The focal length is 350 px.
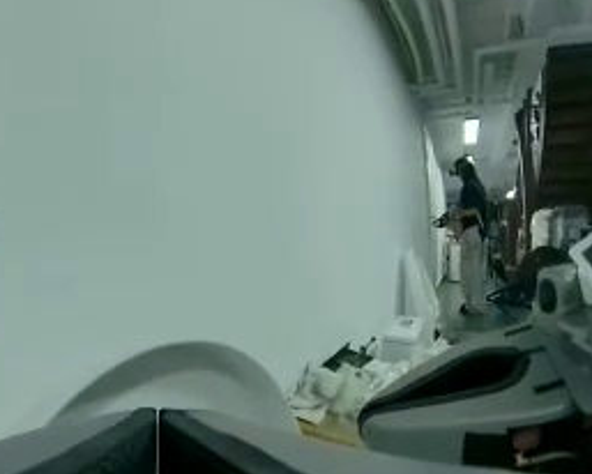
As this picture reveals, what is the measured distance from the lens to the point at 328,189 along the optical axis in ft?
3.585

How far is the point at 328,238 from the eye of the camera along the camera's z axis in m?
1.075

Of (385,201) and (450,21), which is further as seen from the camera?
(450,21)

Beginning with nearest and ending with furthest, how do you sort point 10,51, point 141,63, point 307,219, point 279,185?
1. point 10,51
2. point 141,63
3. point 279,185
4. point 307,219

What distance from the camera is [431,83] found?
3.437 metres

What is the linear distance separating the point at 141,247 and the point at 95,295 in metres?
0.095

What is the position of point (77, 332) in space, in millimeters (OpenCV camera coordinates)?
(-241, 114, 334)

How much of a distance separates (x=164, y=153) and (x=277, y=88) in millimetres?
443

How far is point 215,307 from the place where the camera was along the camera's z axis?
57.6 cm

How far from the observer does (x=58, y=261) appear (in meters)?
0.316

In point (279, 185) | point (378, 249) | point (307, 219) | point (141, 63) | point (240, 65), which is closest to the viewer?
point (141, 63)

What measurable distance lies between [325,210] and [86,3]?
32.73 inches

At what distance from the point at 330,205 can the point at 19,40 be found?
92.8 cm

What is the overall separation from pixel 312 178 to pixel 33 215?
76.6 centimetres

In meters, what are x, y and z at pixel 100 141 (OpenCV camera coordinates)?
(-0.230, -0.121, 0.369)

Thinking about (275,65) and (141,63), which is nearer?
(141,63)

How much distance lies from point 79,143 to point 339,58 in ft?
4.011

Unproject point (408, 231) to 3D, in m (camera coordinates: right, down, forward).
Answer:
(0.801, -0.040, 2.613)

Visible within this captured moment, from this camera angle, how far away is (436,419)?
0.158m

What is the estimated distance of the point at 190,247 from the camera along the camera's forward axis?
0.519m

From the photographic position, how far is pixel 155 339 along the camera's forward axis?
449 mm

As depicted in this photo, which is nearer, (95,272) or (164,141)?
(95,272)

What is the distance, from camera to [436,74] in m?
3.262
